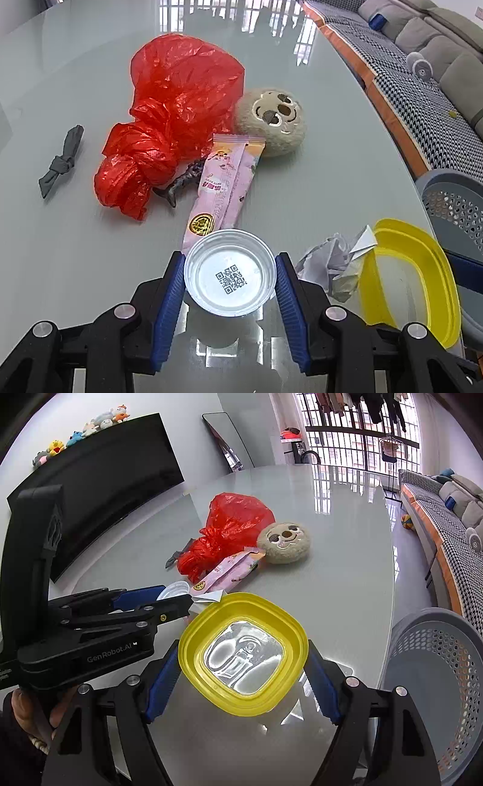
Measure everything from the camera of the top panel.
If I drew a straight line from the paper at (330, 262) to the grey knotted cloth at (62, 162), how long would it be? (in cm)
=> It comes to 20.9 centimetres.
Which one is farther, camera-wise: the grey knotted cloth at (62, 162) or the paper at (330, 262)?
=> The grey knotted cloth, I'd say.
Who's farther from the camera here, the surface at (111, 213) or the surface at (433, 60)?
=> The surface at (433, 60).
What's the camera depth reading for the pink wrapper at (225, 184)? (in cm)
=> I'd estimate 18.1 centimetres.
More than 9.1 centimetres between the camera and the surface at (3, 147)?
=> yep
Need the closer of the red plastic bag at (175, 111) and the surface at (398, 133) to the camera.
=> The red plastic bag at (175, 111) sits closer.
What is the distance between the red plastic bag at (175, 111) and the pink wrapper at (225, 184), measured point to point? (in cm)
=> Just about 6.8 centimetres.
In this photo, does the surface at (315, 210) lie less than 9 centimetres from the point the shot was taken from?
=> nope
